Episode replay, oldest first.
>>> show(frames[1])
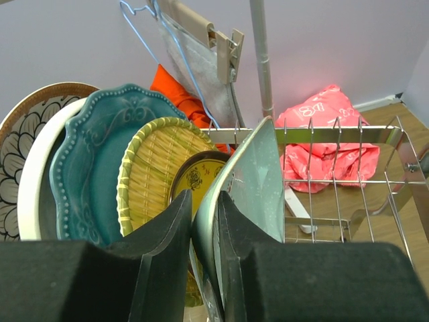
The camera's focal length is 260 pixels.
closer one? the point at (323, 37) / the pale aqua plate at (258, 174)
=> pale aqua plate at (258, 174)
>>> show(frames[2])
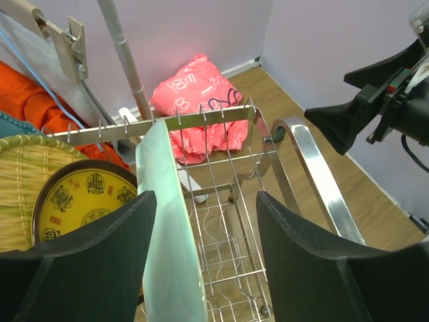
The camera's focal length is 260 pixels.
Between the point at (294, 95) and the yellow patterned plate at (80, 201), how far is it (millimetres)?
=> 828
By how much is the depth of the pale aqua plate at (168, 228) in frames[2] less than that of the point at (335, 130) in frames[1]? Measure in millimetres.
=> 163
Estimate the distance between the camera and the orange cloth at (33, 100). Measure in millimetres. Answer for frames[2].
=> 375
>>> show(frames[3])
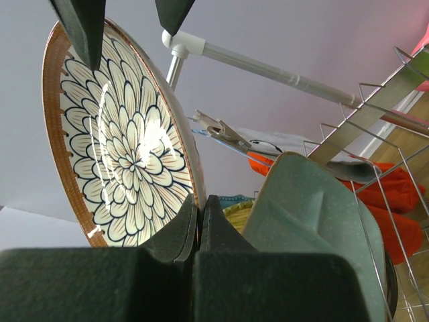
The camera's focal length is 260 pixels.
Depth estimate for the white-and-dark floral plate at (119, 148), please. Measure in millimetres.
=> 220
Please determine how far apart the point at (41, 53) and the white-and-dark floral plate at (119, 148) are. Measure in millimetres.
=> 541
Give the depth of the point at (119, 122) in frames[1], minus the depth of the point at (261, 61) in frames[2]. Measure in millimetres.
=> -744
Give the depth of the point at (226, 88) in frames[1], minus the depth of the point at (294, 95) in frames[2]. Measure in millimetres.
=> -602
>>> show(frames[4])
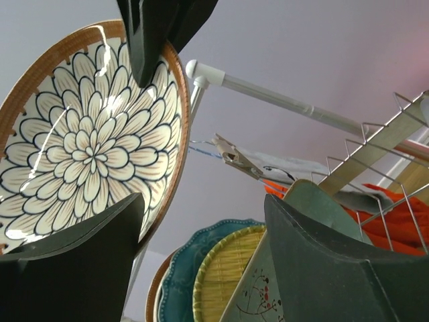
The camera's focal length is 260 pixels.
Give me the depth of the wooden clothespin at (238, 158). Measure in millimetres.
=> 353
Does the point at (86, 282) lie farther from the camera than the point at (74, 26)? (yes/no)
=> No.
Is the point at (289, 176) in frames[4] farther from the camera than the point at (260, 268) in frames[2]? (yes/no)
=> No.
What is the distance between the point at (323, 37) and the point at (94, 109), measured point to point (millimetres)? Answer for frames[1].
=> 645
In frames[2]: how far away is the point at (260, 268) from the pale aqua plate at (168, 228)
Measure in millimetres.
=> 502
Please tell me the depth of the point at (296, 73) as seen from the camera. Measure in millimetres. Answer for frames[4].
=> 619
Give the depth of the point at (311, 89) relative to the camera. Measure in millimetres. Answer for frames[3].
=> 435
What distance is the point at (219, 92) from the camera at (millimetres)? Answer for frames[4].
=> 654
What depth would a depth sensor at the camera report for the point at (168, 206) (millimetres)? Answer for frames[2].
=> 166
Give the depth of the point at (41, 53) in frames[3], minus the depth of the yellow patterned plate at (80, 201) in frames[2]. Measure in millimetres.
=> 331
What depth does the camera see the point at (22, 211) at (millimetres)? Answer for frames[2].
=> 209
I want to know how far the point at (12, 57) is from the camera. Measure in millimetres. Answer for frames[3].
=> 590
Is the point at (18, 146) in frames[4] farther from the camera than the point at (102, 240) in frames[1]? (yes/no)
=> Yes.
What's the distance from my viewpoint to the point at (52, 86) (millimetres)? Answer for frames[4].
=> 231
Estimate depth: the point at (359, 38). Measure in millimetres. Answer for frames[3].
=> 587
